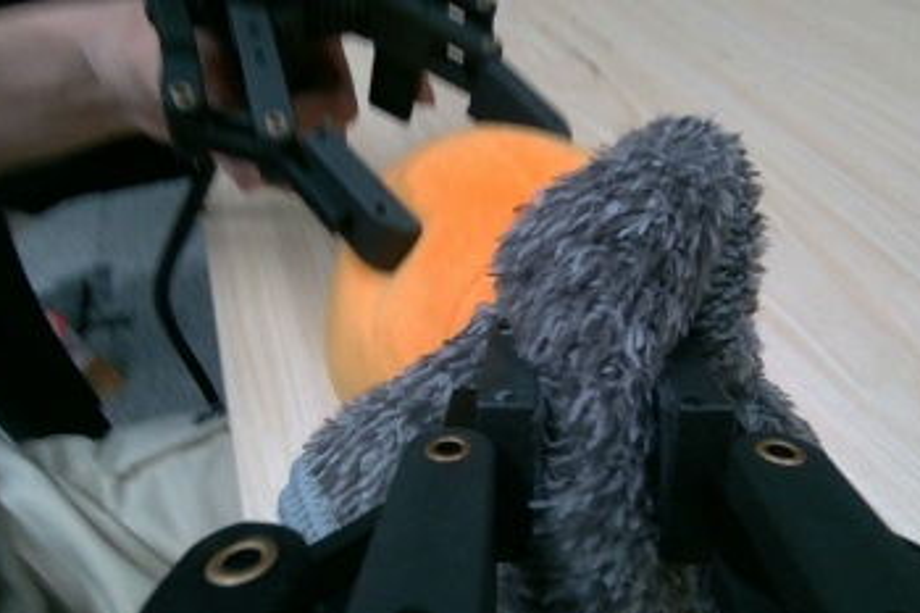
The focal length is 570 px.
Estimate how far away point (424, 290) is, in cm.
14.4
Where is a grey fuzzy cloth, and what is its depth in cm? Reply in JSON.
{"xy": [629, 253], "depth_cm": 7.8}
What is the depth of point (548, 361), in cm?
8.0
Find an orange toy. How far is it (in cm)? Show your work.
Pixel: (466, 182)
Edge pixels: (336, 387), (512, 128)
Apparent size = √((512 − 336)² + (387 − 128)²) = 313 px
Real size ≈ 8.8 cm
Distance from the camera = focal length × real size / apparent size = 570 × 8.8 / 313 = 16.0 cm
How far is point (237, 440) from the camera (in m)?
0.23
